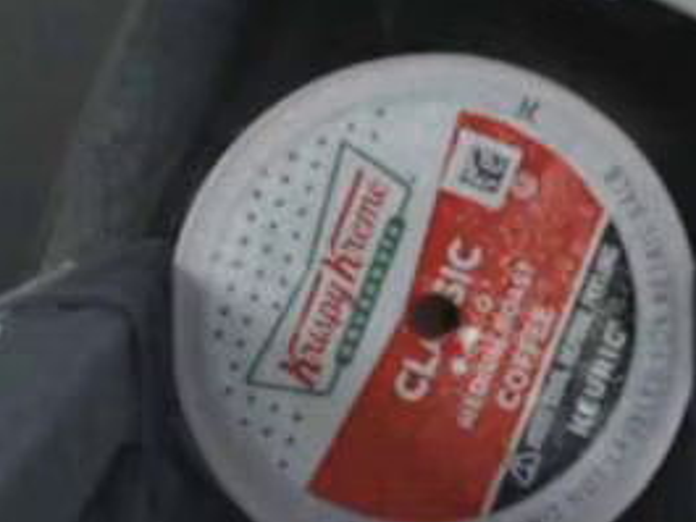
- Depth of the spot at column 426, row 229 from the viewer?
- About 126 mm.
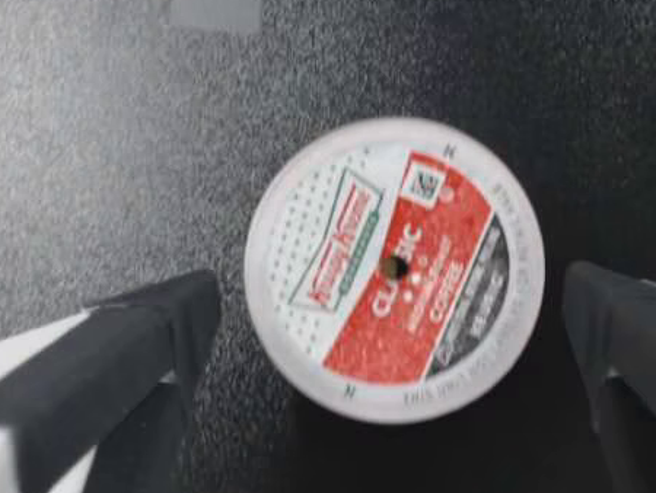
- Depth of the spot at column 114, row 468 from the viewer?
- About 101 mm.
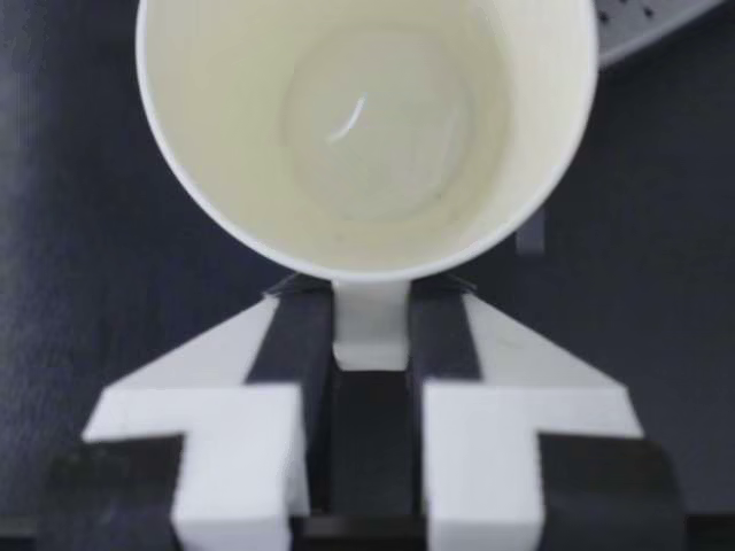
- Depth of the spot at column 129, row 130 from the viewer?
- About 258 mm.
